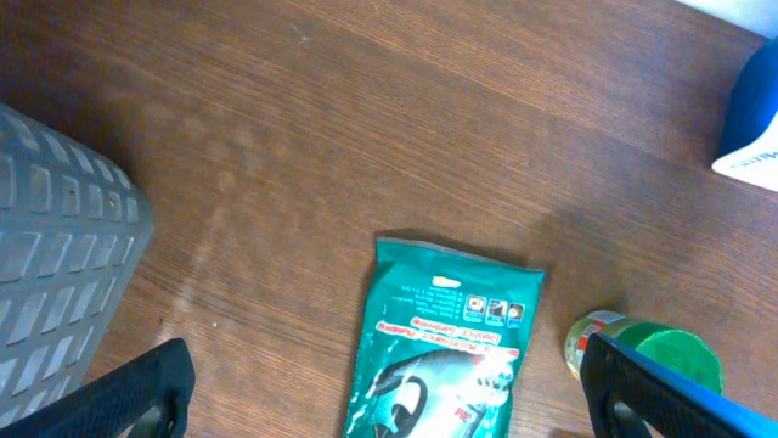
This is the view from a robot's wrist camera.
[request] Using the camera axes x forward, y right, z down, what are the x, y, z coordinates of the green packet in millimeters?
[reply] (311, 49, 63)
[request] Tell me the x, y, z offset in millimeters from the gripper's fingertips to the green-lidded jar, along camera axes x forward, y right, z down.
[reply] (160, 179, 47)
